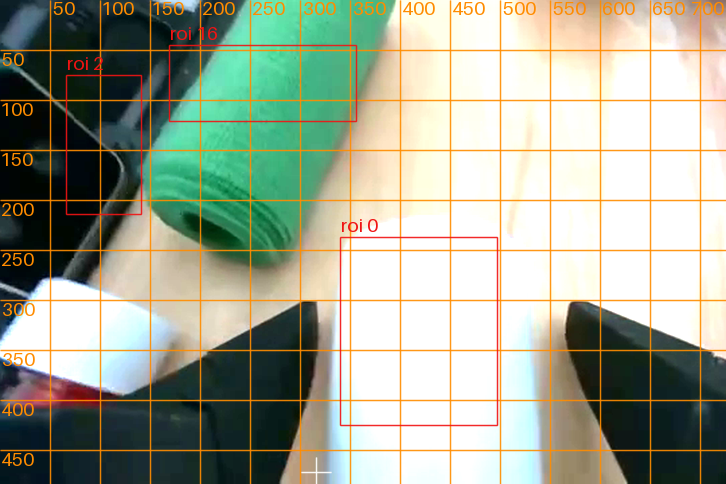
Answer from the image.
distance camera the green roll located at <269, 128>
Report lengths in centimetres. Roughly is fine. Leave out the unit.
10

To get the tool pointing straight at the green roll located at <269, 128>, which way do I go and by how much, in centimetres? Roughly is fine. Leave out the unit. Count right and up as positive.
[-4, 5]

